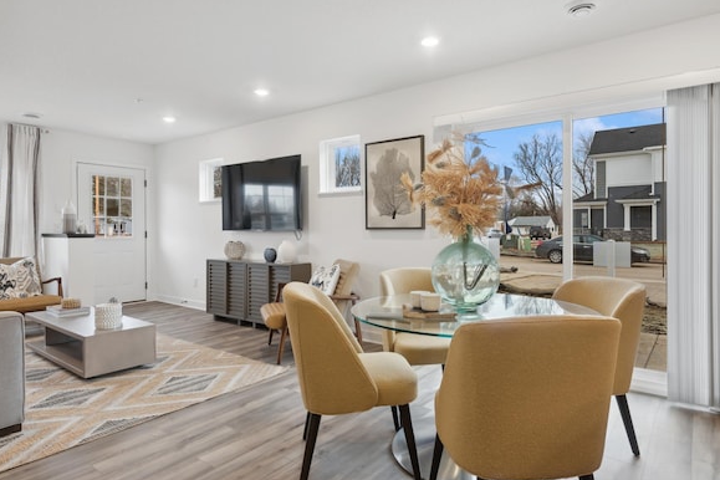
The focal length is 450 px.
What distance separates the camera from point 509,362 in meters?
1.35

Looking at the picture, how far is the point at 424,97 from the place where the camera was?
161 inches

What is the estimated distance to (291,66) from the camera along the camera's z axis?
368cm

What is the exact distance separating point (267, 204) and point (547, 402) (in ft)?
14.4

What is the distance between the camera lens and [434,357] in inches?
103

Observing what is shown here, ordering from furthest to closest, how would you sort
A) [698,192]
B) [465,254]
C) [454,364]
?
[698,192] → [465,254] → [454,364]

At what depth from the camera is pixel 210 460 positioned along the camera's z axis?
2.26 m

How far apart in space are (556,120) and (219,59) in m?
2.70

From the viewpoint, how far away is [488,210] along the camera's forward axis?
7.24 feet

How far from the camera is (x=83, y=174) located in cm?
641

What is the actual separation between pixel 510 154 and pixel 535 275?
1.03m

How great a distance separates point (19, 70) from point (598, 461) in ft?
15.9

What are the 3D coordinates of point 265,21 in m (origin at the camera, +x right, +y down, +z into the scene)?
(-0.61, -1.41, 2.88)

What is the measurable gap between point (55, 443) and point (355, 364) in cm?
179

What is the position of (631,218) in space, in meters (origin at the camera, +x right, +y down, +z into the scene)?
(1.98, -0.16, 3.21)

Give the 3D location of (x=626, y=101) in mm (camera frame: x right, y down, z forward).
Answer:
(1885, -983, 3096)

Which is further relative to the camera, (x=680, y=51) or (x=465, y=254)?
(x=680, y=51)

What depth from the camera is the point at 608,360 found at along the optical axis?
4.54 feet

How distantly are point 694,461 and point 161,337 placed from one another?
452cm

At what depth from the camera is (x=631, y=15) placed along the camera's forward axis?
275 centimetres

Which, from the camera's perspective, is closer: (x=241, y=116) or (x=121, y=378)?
(x=121, y=378)

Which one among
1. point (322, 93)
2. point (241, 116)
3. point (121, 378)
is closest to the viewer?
point (121, 378)

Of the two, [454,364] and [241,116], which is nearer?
[454,364]
